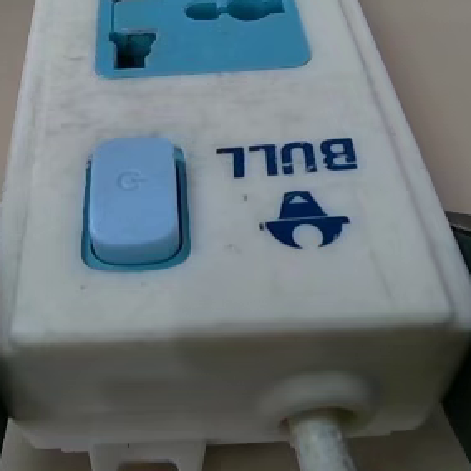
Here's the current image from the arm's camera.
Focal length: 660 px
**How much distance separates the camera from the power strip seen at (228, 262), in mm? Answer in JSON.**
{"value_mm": 73}

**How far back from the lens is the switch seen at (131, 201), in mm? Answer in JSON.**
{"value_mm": 75}

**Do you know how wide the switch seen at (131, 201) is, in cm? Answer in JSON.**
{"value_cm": 1.0}

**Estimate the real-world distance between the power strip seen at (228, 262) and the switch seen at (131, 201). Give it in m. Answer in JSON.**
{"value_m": 0.013}

